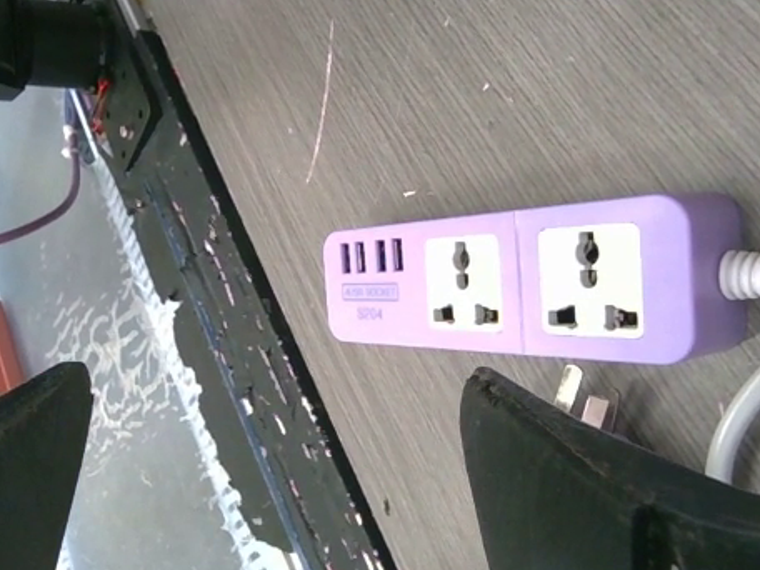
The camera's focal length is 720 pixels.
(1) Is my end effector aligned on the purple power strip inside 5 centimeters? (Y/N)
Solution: N
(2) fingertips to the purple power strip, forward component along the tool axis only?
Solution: approximately 6.3 centimeters
